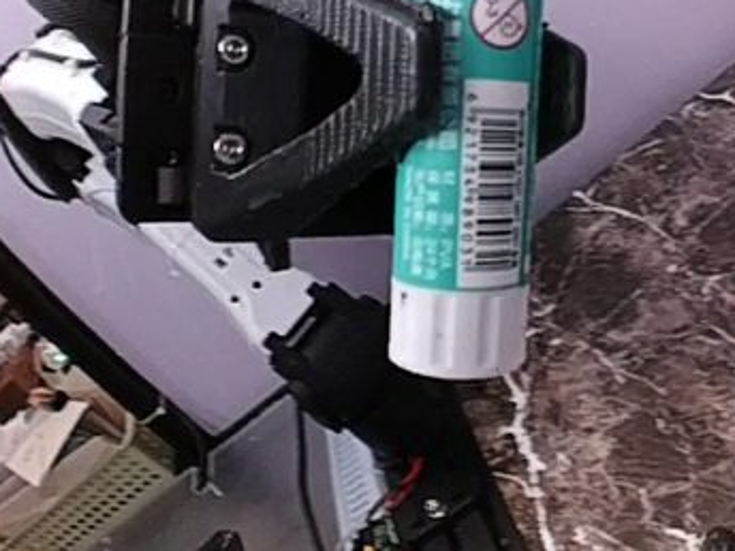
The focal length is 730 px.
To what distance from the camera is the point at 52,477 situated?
741 millimetres

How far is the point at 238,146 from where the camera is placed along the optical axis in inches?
6.09

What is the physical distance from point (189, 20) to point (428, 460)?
43.0cm

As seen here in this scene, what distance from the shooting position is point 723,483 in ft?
1.191

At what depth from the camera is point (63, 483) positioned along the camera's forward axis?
750mm

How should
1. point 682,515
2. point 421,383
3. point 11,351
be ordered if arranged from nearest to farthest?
point 682,515 < point 421,383 < point 11,351

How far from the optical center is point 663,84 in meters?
0.692

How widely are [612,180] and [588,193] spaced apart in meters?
0.026

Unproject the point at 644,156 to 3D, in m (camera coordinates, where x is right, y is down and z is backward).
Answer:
(0.258, -0.109, -0.644)

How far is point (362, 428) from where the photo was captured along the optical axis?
0.526 meters

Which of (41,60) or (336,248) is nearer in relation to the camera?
(41,60)

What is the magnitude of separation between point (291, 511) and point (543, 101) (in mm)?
558

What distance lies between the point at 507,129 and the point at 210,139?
0.238 feet

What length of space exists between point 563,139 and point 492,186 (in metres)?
0.019

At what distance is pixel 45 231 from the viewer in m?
0.674

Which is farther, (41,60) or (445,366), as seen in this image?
(41,60)

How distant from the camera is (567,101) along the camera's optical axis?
0.385 feet

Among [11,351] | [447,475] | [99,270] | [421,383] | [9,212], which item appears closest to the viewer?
[447,475]

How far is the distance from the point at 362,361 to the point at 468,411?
0.372 feet

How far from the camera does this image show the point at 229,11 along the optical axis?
0.482 feet

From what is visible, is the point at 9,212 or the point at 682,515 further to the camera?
the point at 9,212

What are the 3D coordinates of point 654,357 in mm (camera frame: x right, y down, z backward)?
(192, 58, -466)

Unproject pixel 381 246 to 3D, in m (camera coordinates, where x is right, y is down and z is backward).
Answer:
(0.014, -0.029, -0.731)
